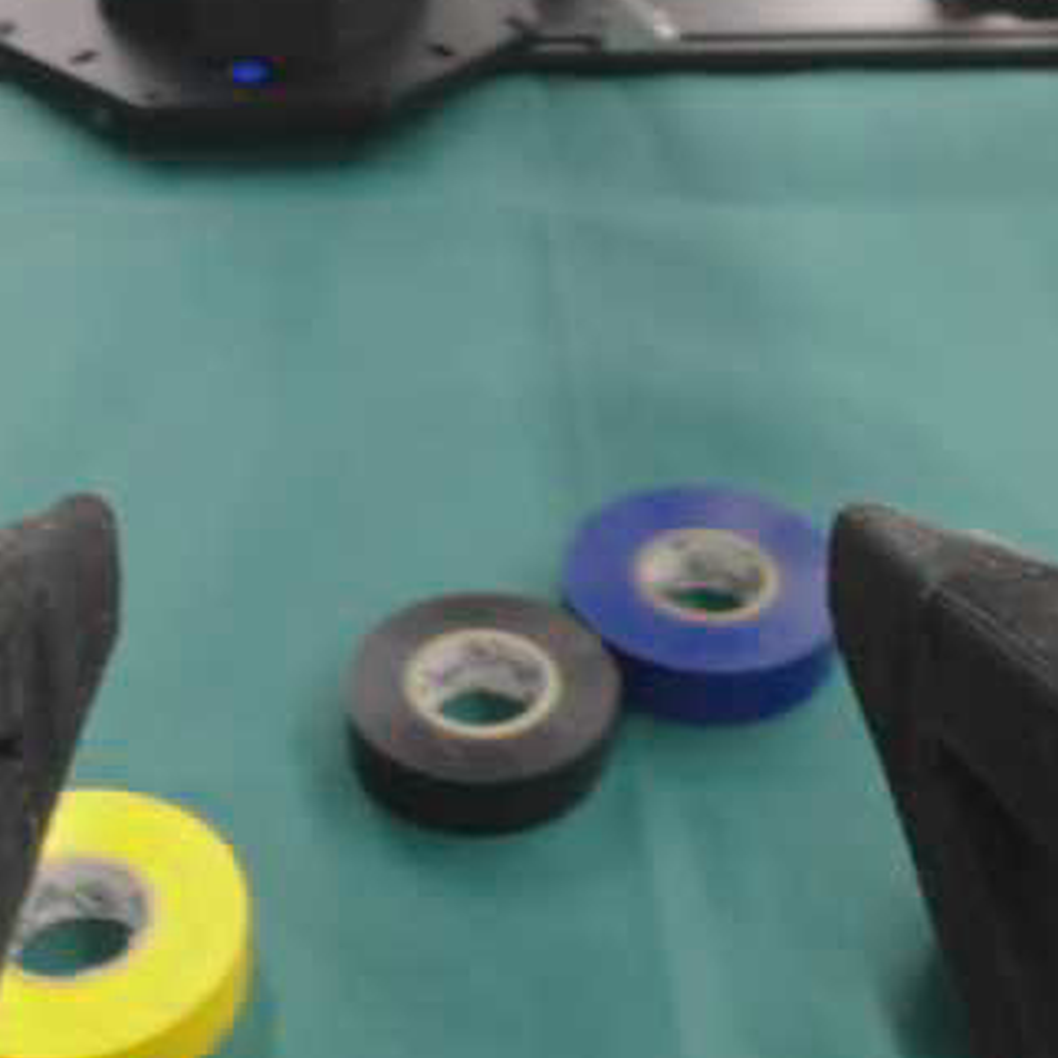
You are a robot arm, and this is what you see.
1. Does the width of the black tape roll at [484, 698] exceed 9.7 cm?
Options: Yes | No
No
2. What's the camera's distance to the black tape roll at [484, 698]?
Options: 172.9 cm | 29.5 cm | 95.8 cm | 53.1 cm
53.1 cm
